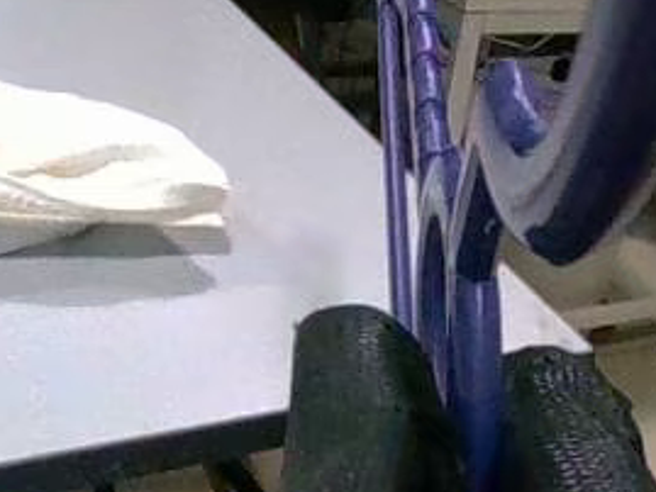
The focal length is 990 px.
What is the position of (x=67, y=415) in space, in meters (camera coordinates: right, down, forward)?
(-0.081, 0.053, 0.306)

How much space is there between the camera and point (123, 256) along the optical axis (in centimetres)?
39.1

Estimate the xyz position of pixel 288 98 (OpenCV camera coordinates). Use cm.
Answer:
(-2.2, -8.3, 55.9)

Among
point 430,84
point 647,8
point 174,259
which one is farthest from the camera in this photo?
point 174,259

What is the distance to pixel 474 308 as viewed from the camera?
83mm

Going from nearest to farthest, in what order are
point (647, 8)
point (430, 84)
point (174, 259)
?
point (647, 8)
point (430, 84)
point (174, 259)

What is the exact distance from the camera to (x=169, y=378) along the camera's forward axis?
328 millimetres

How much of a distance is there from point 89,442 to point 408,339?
9.14 inches

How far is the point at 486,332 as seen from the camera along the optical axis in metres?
0.082

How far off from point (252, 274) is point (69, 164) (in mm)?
82

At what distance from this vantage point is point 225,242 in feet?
1.340

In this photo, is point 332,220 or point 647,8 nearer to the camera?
point 647,8

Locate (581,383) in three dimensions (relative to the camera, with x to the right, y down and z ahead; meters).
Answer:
(0.021, 0.011, 0.079)

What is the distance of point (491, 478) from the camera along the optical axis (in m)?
0.076

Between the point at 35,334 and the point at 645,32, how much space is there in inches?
12.36

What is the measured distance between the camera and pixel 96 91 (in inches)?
20.99

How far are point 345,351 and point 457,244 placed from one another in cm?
1.3

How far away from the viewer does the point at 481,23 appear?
1.136 metres

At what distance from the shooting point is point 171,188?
1.243 feet

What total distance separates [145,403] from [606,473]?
0.261 metres

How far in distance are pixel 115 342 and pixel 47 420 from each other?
45 mm

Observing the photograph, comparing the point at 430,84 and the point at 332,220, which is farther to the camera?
the point at 332,220
